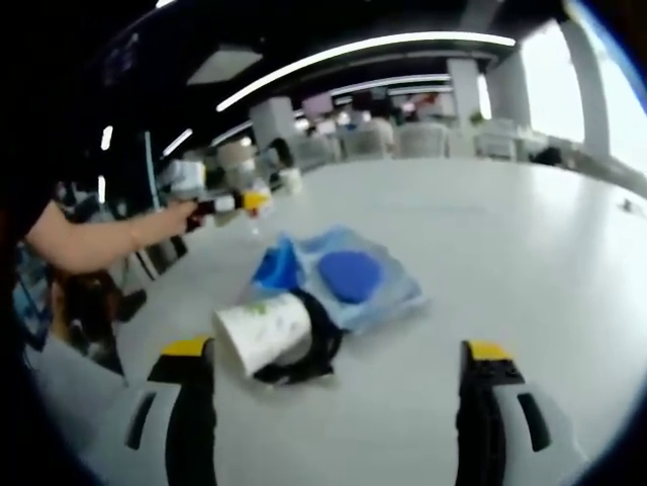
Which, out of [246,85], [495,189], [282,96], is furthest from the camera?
[282,96]

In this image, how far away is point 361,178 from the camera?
736 millimetres

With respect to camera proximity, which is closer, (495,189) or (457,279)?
(457,279)

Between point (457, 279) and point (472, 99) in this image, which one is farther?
point (472, 99)

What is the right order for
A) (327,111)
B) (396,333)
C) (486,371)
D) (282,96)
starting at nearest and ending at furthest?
(486,371) < (396,333) < (327,111) < (282,96)

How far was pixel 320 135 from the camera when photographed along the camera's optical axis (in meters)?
2.747

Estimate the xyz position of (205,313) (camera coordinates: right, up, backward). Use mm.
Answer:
(-201, -105, -285)

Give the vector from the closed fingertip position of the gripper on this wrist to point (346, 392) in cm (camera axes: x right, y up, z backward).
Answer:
(0.0, -7.2, -3.0)

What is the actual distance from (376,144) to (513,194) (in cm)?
194.8

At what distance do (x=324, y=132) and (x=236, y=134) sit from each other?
333.9 centimetres

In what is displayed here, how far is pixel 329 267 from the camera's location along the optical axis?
0.297 meters

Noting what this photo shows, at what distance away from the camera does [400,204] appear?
1.562ft

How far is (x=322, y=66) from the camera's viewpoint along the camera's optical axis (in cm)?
380.3

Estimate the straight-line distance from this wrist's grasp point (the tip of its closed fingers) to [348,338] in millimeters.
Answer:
92

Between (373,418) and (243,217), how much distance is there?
66.7cm

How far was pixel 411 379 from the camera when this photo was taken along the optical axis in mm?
154

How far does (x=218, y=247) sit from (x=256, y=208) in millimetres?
192

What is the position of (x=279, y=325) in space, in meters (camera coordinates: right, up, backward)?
(-0.047, -0.070, -0.178)

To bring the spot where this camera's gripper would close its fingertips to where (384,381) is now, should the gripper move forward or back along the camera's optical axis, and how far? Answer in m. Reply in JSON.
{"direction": "forward", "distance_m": 0.032}

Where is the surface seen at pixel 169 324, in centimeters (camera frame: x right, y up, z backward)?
(-28.2, -13.4, -27.3)

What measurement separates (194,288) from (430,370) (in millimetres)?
413

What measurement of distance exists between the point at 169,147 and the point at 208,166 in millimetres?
1527

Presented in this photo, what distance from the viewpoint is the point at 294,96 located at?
182.61 inches

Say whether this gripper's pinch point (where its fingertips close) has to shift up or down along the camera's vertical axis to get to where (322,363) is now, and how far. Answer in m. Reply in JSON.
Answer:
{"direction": "down", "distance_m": 0.053}

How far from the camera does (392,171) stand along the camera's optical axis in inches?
29.48

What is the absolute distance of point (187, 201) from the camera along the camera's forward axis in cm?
31.3

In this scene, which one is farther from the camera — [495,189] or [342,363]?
[495,189]
